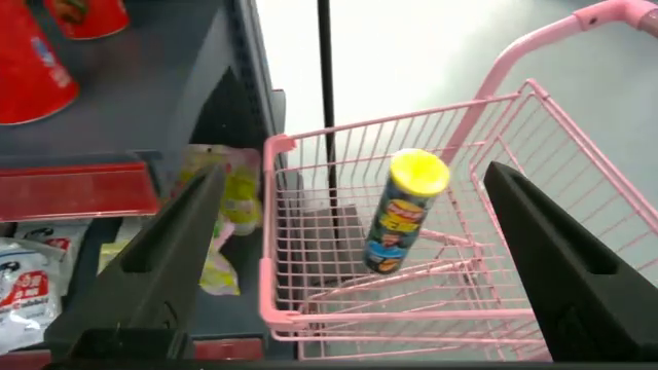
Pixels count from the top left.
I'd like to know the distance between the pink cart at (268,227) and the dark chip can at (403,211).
0.162m.

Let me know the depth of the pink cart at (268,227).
0.411m.

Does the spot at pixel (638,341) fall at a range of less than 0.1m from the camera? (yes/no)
Yes.

